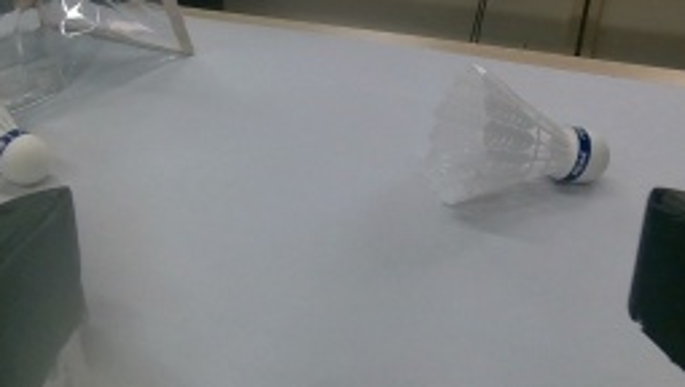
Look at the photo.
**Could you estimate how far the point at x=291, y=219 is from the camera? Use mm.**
262 millimeters

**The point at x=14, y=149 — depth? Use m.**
0.272 meters

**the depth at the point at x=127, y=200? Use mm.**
275 millimeters

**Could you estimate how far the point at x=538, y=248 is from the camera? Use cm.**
24.4 centimeters

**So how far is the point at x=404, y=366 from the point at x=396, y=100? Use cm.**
22.2 centimeters

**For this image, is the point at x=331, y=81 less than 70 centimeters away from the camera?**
yes

